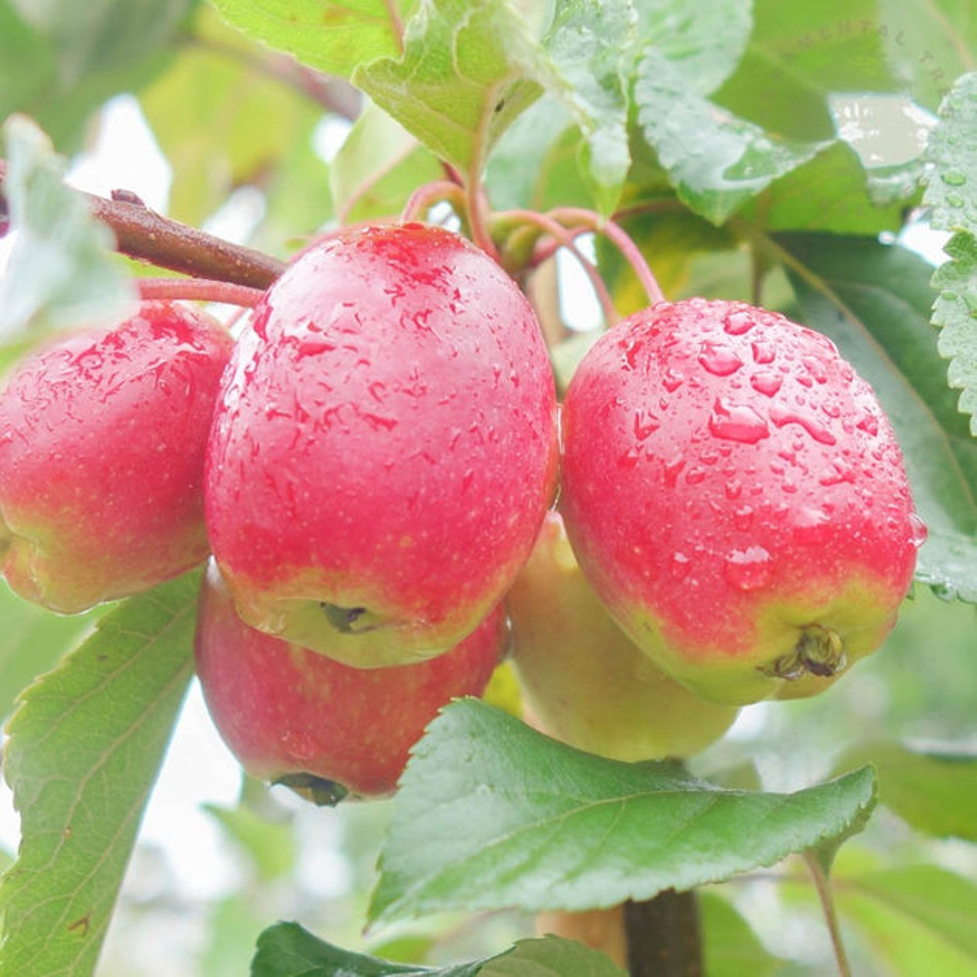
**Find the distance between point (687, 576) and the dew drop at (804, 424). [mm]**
22

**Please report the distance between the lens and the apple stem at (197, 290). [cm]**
26.2

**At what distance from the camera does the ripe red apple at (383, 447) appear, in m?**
0.229

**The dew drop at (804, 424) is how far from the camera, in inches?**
9.4

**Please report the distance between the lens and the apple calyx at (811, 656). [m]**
0.246

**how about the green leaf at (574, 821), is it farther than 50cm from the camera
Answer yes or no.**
No.

